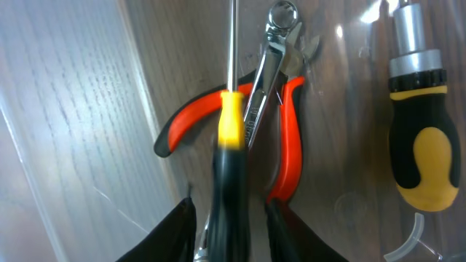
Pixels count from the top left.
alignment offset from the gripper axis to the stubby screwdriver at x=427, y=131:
Right 3.9 inches, then up 0.8 inches.
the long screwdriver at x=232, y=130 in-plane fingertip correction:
Right 0.0 inches, then up 1.2 inches.
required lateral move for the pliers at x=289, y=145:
Right.
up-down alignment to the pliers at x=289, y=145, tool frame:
Up 0.2 inches.
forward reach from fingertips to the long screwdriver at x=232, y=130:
0.6 inches.
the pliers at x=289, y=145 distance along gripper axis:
2.0 inches.
